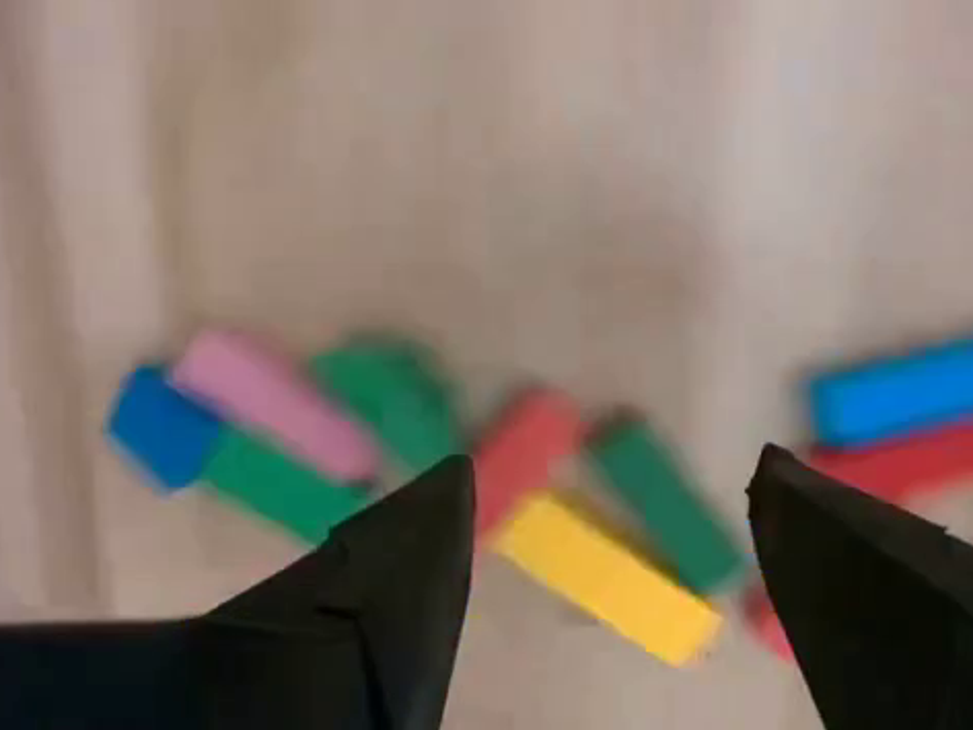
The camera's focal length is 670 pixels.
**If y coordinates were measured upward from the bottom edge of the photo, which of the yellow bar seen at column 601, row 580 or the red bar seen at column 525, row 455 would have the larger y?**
The red bar

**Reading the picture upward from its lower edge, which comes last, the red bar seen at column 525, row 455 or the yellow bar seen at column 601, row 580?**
The red bar

